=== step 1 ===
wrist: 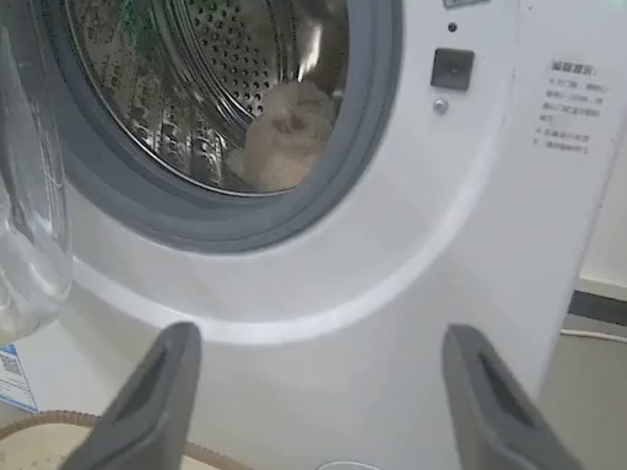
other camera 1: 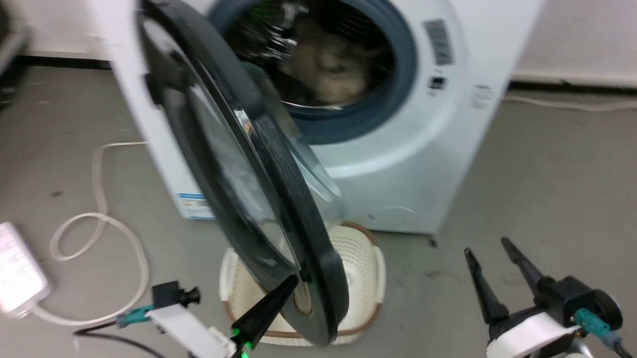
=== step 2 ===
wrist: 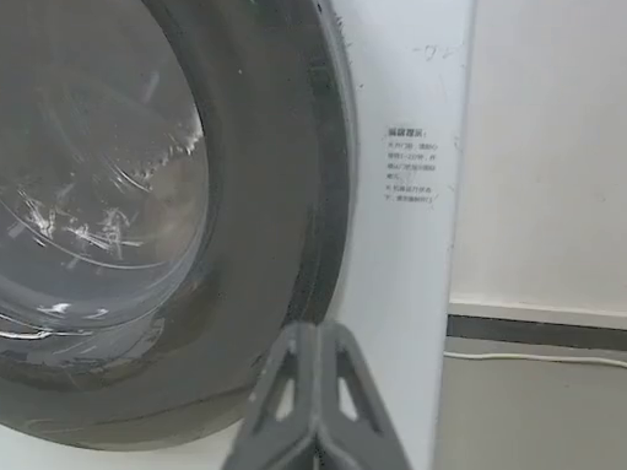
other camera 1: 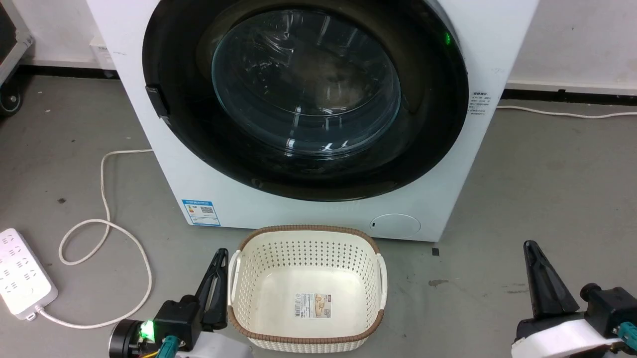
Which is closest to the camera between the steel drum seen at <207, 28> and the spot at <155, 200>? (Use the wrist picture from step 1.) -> the spot at <155, 200>
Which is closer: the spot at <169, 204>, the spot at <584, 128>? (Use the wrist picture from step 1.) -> the spot at <584, 128>
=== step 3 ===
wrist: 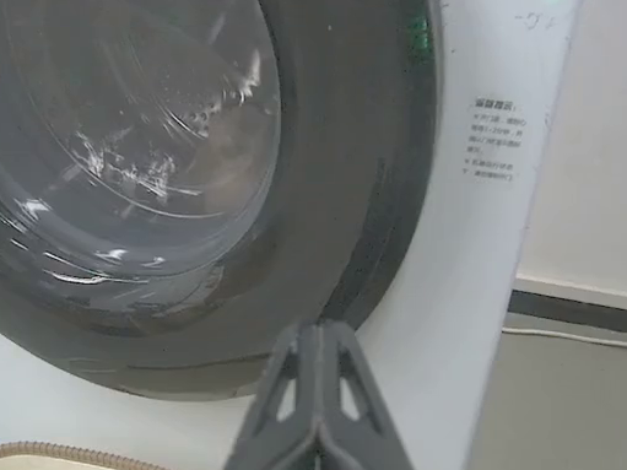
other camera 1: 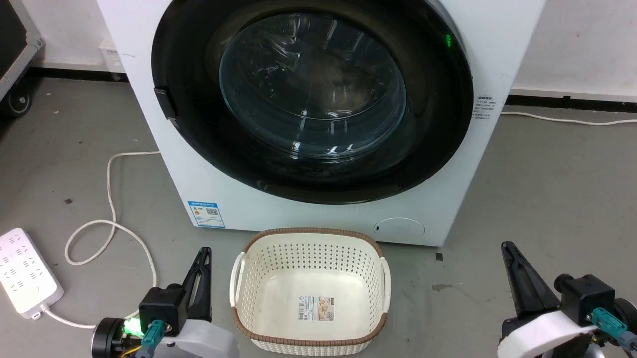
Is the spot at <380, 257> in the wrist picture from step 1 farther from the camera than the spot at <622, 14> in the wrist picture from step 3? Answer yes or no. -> no
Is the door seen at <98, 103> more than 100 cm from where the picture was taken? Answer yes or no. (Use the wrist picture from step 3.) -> no
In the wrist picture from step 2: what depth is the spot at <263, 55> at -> 32.9 cm
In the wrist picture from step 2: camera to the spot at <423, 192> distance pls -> 37.6 cm
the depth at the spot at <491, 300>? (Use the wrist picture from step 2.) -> 99.3 cm
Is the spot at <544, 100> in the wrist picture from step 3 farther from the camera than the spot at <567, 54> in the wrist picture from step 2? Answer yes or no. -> no
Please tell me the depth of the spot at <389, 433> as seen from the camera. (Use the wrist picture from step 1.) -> 48.8 cm
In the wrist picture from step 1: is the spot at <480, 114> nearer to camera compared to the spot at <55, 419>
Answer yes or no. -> yes
